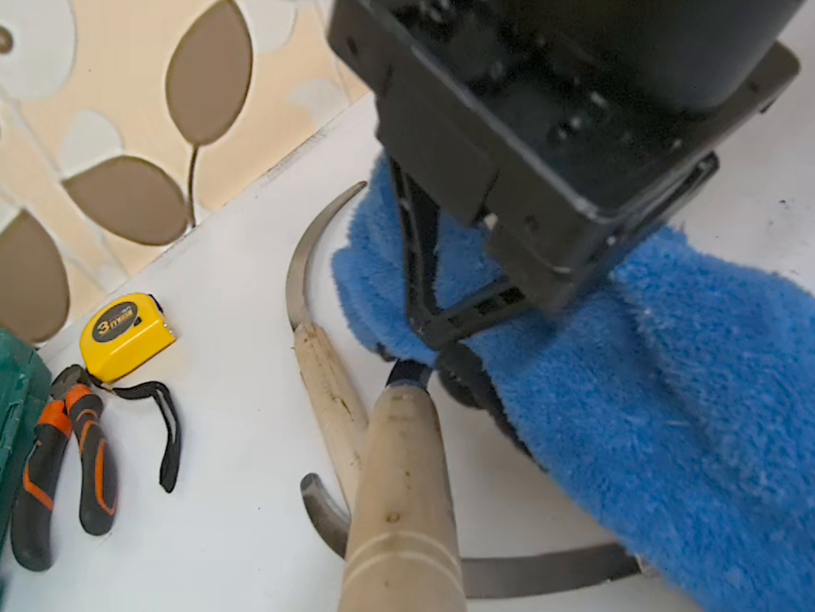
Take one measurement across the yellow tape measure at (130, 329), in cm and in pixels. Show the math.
Real size ≈ 5.8 cm
Edge pixels: (84, 361), (160, 310)
Apparent size = √((160 - 84)² + (361 - 310)²) = 92 px
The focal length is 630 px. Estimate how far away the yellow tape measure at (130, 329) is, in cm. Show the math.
Depth = focal length × real size / apparent size = 630 × 5.8 / 92 = 39.7 cm
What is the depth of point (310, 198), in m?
0.498
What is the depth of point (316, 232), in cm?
45.5
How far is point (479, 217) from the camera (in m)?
0.130
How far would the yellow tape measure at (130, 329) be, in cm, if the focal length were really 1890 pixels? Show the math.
Depth = focal length × real size / apparent size = 1890 × 5.8 / 92 = 119.2 cm
